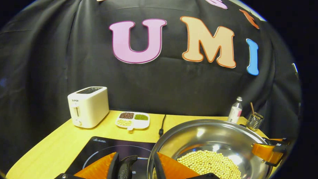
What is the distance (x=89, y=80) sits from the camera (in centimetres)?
55.8

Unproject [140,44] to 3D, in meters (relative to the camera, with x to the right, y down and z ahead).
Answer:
(-0.081, -0.260, 0.516)

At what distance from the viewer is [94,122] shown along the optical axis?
1.223 feet

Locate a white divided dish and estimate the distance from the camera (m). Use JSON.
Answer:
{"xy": [133, 119], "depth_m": 0.464}

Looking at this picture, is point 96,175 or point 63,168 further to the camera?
point 63,168

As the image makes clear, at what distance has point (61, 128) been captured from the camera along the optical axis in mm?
306

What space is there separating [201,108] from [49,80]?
0.895m

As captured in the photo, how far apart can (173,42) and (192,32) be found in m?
0.127

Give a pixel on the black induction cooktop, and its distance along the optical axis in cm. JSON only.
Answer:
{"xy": [108, 151], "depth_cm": 21.6}

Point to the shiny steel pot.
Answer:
(209,151)

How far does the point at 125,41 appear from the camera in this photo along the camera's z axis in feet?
1.682

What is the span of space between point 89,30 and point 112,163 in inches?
28.94

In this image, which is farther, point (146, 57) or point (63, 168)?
point (146, 57)

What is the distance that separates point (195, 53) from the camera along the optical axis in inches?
19.92

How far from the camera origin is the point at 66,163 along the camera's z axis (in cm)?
14.9

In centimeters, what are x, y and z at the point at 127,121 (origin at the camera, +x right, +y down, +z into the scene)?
(-13.1, 15.8, 44.5)

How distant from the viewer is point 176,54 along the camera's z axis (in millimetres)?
518

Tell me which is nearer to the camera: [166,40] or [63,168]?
[63,168]

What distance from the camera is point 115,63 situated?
53.7cm

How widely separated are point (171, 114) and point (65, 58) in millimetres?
752
